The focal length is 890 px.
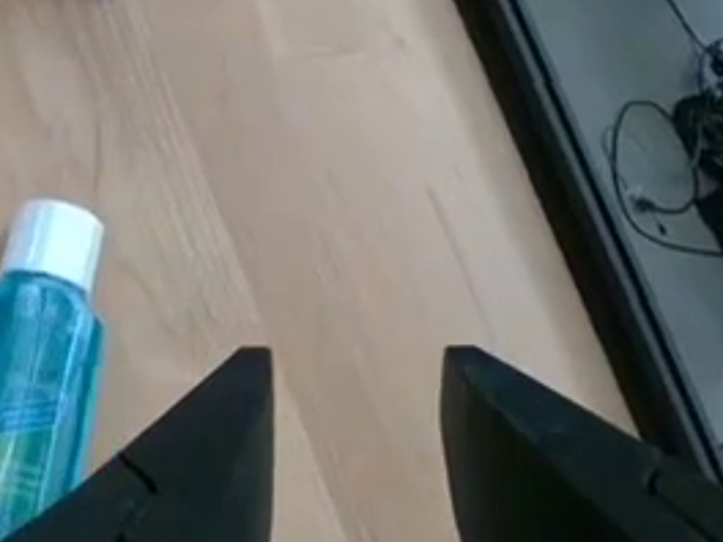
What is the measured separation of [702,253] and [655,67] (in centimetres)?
52.0

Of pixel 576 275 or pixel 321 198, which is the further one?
pixel 576 275

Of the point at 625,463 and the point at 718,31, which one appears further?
the point at 718,31

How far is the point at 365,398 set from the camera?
11.09 inches

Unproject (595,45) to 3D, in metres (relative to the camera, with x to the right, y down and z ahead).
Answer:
(0.569, -0.560, 2.228)

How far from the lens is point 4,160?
0.22 metres

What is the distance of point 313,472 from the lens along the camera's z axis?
260 mm

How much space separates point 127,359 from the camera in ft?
0.76

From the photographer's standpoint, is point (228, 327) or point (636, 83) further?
point (636, 83)

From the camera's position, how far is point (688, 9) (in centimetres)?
265.8

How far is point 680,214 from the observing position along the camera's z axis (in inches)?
87.77

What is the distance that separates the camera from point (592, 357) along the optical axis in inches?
14.39

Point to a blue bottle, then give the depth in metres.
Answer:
[9, 417], 0.186 metres

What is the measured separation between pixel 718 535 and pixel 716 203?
2407mm

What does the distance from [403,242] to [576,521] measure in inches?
9.62

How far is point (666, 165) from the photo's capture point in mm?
2270

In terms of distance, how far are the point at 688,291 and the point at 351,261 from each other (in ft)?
6.55

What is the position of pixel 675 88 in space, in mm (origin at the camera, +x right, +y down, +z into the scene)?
(826, -489, 2435)
